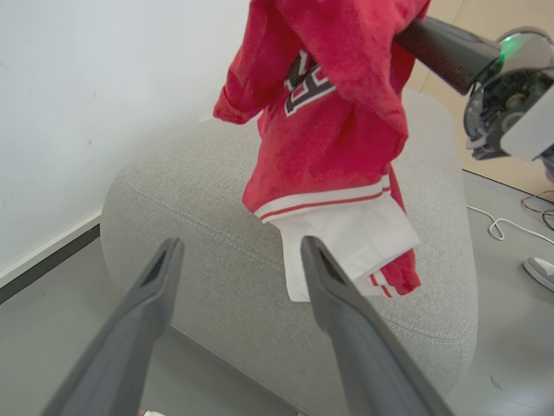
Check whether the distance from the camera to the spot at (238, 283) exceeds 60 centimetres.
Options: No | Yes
No
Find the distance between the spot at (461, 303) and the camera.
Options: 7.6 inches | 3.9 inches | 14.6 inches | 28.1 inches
14.6 inches
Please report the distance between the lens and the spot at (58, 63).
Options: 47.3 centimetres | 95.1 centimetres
47.3 centimetres
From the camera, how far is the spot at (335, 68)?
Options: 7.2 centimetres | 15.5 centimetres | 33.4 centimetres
15.5 centimetres
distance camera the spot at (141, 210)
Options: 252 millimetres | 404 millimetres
404 millimetres
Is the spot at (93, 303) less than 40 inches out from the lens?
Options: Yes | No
Yes
